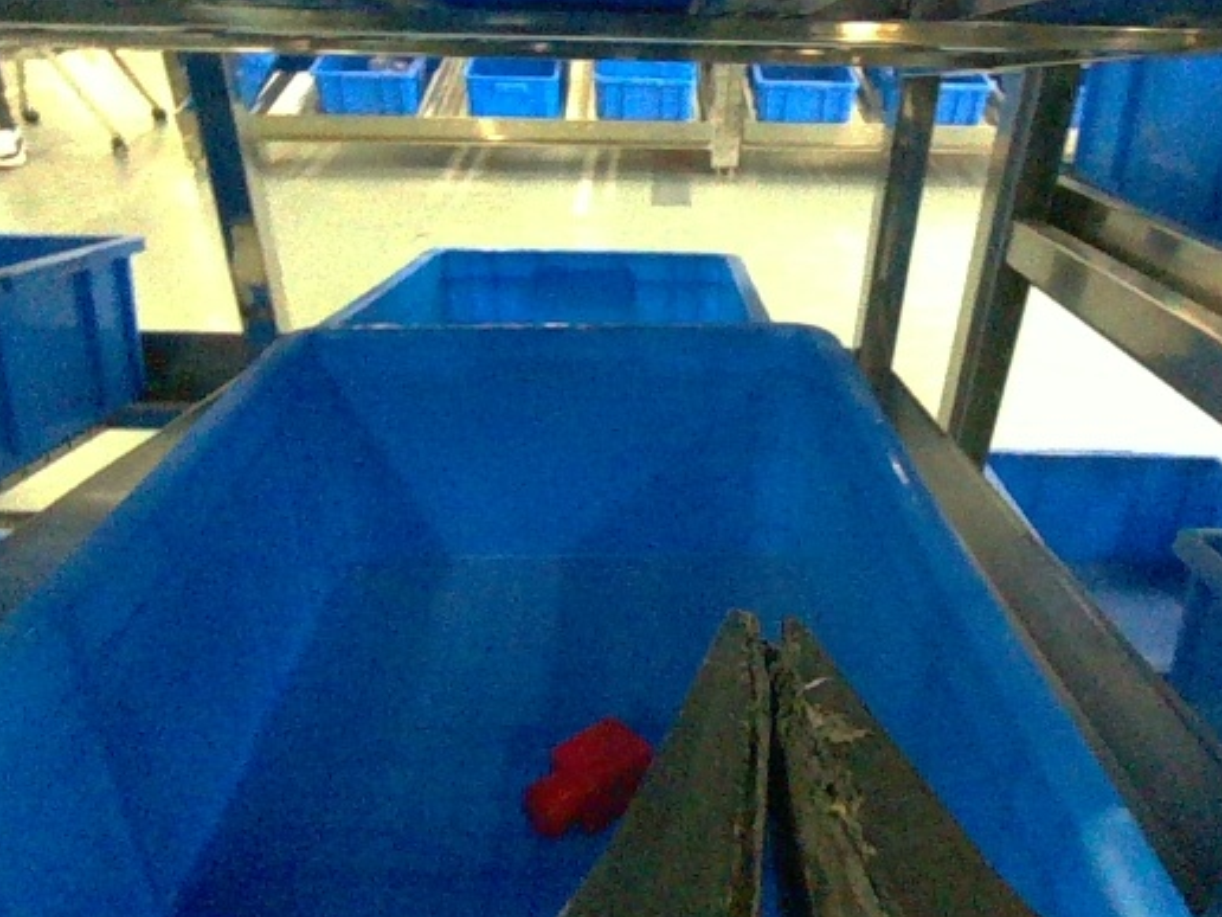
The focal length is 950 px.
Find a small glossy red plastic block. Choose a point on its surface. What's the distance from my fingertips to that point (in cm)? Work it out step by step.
Where the fingertips would meet: at (740, 652), depth ≈ 10.1 cm
Small glossy red plastic block: at (590, 773), depth ≈ 42.3 cm
Forward = object depth − fingertip depth = 42.3 − 10.1 = 32.2 cm
Right of the fingertips ≈ -3.8 cm
Down from the fingertips ≈ 12.7 cm
Distance = √(forward² + right² + down²) = √(32.2² + (-3.8)² + 12.7²) = 34.8 cm
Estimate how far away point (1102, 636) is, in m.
0.543
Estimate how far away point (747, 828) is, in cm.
7.1
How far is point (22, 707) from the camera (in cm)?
29.1
